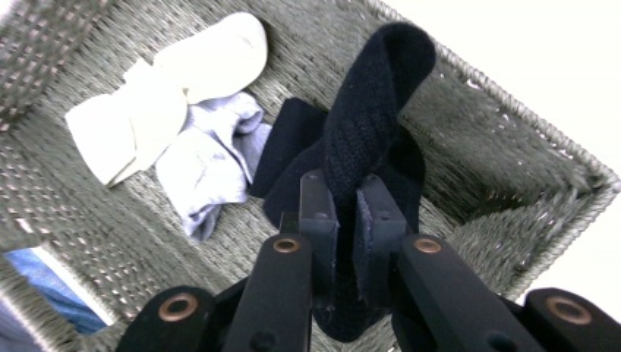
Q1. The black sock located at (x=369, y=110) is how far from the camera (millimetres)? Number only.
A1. 92

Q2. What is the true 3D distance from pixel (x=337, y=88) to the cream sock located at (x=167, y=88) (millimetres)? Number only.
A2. 146

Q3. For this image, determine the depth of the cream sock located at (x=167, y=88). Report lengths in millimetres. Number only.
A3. 273

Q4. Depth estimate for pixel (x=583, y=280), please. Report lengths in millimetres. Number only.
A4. 250

